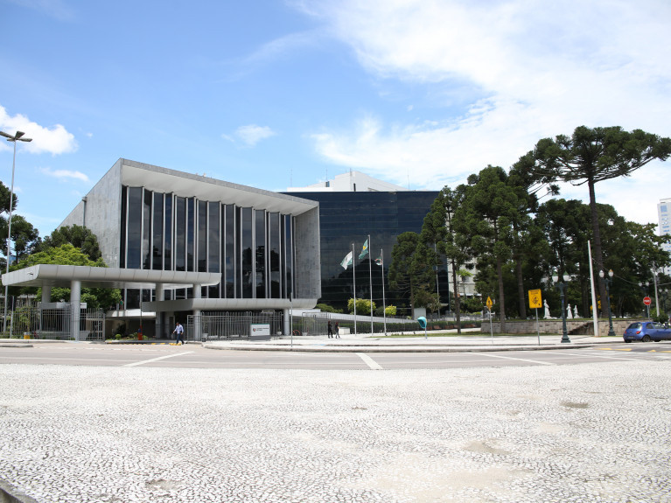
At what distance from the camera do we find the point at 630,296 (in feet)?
209

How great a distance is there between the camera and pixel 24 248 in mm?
66578

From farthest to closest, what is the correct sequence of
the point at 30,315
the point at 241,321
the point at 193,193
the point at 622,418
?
1. the point at 193,193
2. the point at 241,321
3. the point at 30,315
4. the point at 622,418

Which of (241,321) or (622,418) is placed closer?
(622,418)

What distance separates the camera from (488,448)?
5791mm

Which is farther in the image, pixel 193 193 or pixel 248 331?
pixel 193 193

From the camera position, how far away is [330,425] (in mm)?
6880

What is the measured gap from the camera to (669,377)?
12357 millimetres

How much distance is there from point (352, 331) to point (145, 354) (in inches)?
1709

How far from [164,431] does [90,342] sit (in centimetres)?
3112

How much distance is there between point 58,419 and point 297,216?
2861 inches

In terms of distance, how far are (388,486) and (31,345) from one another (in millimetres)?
29821

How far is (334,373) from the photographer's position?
14303 millimetres

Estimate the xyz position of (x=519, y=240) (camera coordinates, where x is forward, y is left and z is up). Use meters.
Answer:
(44.14, -16.63, 1.03)

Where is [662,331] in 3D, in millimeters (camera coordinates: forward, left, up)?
(33407, -22221, -5417)

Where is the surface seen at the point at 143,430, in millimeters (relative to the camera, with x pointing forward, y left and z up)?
(6428, 2610, -2429)

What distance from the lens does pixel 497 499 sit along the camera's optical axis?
4.14 meters

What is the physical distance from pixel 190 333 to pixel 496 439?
3736cm

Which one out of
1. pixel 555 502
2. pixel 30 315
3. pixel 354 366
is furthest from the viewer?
pixel 30 315

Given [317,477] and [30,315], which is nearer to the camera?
[317,477]

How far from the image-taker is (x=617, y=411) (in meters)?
7.99

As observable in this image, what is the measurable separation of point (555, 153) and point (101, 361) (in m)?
41.0

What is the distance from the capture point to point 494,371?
571 inches
